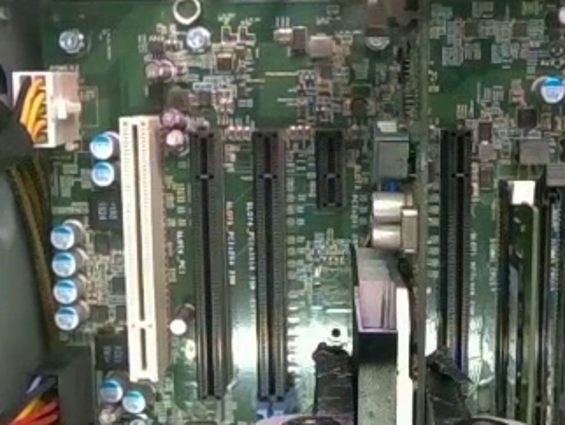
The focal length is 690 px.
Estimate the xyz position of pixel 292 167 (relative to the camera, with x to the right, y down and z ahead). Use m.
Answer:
(0.004, -0.015, 0.230)

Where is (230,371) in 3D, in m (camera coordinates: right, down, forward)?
(-0.017, 0.054, 0.243)

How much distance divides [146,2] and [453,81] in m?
0.103

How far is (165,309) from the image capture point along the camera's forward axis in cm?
23.8

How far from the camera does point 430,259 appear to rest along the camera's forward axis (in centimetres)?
22.8

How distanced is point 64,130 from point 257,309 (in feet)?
0.279

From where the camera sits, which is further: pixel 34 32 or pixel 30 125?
pixel 34 32

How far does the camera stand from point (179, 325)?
234 mm

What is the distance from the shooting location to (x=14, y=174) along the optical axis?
0.738 feet

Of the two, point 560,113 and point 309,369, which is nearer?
point 560,113

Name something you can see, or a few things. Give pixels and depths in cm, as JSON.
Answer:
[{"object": "gpu", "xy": [383, 346], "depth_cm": 13.5}]

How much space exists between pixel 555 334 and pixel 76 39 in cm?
18.7

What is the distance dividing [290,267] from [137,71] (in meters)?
0.082

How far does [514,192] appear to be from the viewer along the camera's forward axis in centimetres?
20.3

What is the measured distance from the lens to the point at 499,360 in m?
0.232

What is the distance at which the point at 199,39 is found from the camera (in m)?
0.225

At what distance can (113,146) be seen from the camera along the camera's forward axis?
0.228 m
